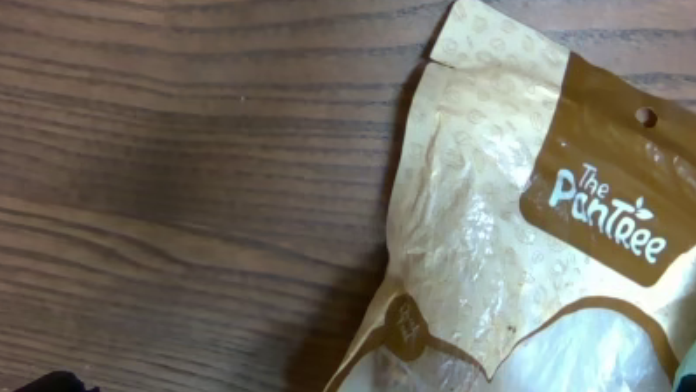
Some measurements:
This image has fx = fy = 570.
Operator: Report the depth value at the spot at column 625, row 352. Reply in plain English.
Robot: The spot at column 625, row 352 sits about 0.20 m away.
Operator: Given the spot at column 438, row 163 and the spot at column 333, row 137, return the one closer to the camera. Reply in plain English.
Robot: Looks like the spot at column 438, row 163.
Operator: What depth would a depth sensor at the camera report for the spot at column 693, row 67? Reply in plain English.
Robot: Around 0.20 m.
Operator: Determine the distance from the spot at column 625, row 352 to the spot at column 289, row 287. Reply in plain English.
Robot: Looks like 0.12 m.
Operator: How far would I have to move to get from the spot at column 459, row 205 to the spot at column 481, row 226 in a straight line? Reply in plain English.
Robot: ~0.01 m
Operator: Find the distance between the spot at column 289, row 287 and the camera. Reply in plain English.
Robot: It's 0.21 m away.
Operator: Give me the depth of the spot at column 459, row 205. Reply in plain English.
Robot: About 0.18 m.
